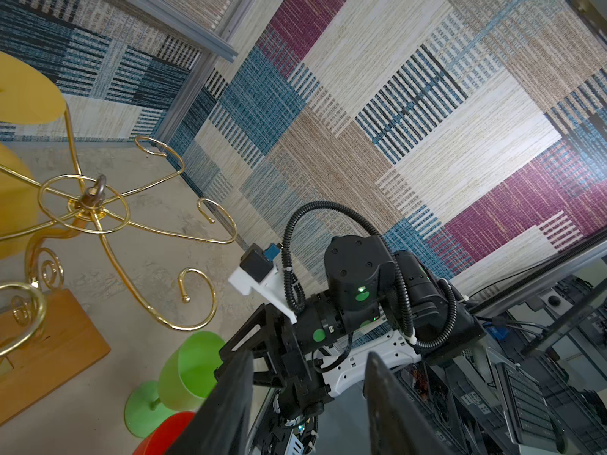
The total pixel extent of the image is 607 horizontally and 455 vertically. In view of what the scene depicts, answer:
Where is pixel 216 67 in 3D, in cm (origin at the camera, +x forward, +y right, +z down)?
(74.9, -25.7, -44.4)

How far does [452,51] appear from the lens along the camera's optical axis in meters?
0.567

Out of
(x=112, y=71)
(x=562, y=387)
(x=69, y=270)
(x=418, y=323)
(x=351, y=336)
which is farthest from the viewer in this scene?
(x=562, y=387)

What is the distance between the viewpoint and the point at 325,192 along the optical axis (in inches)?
29.65

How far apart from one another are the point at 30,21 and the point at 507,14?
35.48 inches

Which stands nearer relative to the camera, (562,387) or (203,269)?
(203,269)

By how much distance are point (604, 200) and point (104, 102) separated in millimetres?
1207

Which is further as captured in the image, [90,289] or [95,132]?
[95,132]

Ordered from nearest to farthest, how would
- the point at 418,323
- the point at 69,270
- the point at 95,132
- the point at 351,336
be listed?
the point at 418,323 < the point at 351,336 < the point at 69,270 < the point at 95,132

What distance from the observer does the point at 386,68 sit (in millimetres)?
616

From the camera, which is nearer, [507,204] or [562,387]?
[507,204]

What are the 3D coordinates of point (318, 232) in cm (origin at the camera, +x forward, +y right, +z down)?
(79.5, 4.4, 1.2)

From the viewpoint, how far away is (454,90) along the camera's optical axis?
1.928ft

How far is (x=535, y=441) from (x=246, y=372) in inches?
34.10

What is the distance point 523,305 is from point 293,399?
65.5 centimetres

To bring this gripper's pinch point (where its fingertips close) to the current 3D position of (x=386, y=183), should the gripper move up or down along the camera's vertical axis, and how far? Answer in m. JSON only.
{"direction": "up", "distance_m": 0.162}

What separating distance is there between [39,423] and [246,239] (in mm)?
597

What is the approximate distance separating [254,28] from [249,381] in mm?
832

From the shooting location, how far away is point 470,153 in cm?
61.6

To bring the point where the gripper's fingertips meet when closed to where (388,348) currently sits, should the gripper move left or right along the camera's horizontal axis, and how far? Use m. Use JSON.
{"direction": "right", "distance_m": 0.164}

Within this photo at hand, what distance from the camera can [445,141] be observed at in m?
0.624

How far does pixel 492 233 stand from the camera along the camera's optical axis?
656mm

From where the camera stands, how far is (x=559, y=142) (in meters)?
0.562

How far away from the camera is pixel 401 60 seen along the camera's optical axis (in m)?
0.602

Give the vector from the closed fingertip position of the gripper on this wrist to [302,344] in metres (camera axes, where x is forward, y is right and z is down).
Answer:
(0.208, -0.002, 0.080)

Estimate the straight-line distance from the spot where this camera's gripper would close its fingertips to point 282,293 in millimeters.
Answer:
212

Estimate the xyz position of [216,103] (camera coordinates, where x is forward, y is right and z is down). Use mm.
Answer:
(780, -266, -357)
